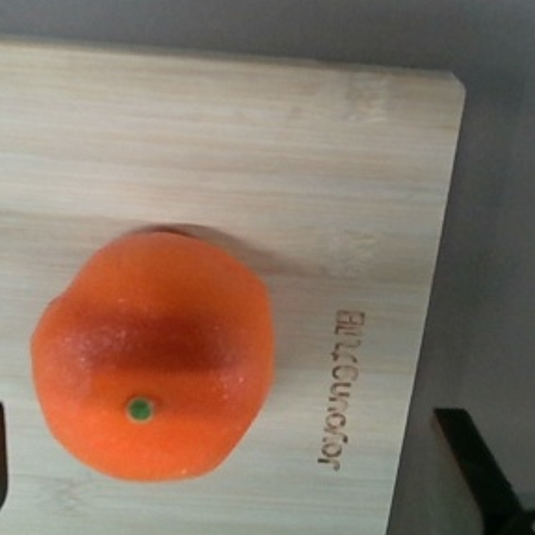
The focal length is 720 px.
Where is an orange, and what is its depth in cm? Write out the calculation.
Pixel: (153, 355)
Endpoints: (81, 461), (230, 253)
Span in the image = √((230 − 81)² + (461 − 253)²) = 256 px
Physical span ≈ 7.6 cm
Depth = focal length × physical span ÷ span in the image = 720 × 7.6 ÷ 256 = 21.4 cm
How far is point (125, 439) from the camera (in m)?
0.205
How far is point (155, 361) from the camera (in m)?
0.200
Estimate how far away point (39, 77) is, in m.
0.226
